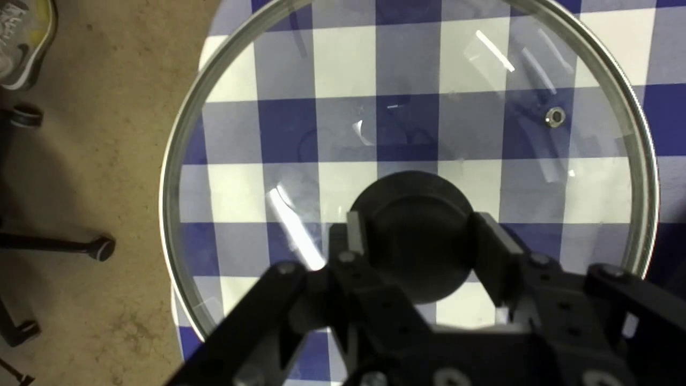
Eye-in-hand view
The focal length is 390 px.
- Report the depth value at pixel (170, 321). (Unit: centimeters) Leave out the unit.
= 126.1
- What is the true 3D distance from pixel (92, 302) to pixel (254, 121) in centimeters? Leave out the unit.
= 131.4
- Find the distance between pixel (254, 121) and the camera. (Unit: centimeters) Leave out the unit.
= 28.5
- Quick one: depth of pixel (161, 105) in centimeters? Leave out the unit.
= 112.0
- Say the depth of pixel (493, 61). (Unit: centimeters) Leave out the unit.
= 25.1
- distance camera pixel (118, 33)
(Unit: centimeters) Leave out the unit.
= 109.6
